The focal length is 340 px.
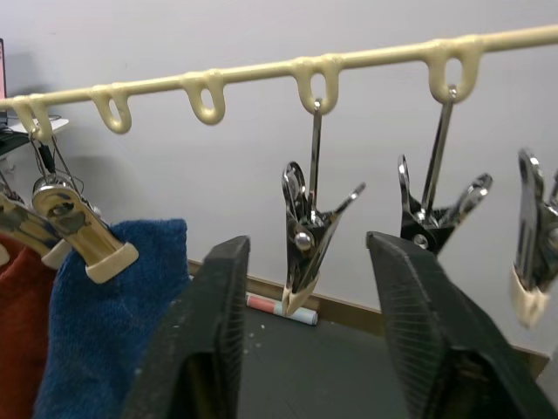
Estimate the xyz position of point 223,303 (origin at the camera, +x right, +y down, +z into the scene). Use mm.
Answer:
(-11, 20, 69)

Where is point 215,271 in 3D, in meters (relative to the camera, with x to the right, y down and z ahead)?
(-0.015, 0.015, 0.079)

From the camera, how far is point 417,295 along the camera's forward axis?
0.071m

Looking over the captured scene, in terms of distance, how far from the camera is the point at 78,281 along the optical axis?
151mm

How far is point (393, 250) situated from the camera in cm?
8.7

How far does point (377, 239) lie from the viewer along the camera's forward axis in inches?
4.02

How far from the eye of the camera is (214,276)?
77mm

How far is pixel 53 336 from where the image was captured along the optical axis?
147 millimetres

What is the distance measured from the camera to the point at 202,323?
0.211 ft

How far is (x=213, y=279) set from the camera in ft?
0.250

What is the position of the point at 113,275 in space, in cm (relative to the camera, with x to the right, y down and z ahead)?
(-7.4, 3.1, 15.2)

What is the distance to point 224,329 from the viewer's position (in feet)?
0.214
